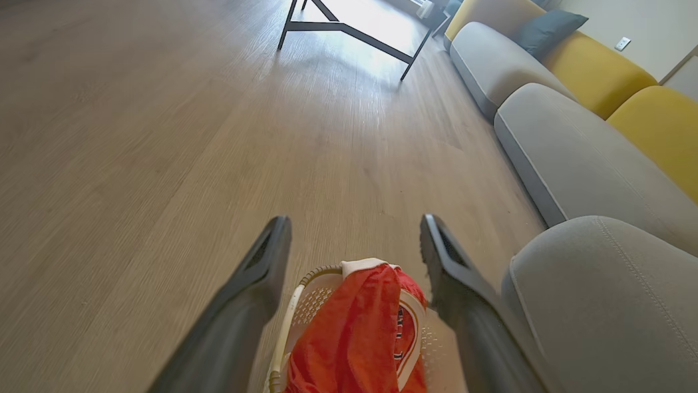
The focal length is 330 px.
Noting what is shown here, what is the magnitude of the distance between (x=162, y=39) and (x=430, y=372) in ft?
3.82

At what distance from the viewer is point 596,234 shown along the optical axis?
0.60 meters

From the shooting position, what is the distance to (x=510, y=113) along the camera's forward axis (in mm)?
1611

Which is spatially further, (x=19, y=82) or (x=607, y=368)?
(x=19, y=82)

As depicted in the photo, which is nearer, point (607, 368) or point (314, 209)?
point (607, 368)

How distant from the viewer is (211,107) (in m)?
0.90

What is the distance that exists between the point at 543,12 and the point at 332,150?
2.55 metres

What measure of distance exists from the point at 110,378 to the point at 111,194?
326 mm

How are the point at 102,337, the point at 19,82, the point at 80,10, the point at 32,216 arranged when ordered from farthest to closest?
the point at 80,10
the point at 19,82
the point at 32,216
the point at 102,337

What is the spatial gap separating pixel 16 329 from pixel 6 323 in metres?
0.02

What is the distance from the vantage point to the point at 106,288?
507mm

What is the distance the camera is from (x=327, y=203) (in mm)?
830

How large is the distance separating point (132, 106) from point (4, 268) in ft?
1.47

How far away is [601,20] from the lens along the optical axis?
2338mm

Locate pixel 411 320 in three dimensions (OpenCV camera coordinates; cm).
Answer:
(10.0, 19.8, 52.8)

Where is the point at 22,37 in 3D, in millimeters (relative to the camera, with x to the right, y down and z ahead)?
(-798, -387, 778)

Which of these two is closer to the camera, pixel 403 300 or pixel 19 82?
pixel 403 300

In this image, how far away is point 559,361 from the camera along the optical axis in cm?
56.8

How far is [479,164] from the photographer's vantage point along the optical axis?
1.40 meters

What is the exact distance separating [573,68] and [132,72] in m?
2.42

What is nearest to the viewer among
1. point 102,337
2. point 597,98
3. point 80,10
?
point 102,337

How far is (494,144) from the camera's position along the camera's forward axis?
1.65m

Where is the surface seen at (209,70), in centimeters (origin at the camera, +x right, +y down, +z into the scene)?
(-43.1, -39.0, 101.6)
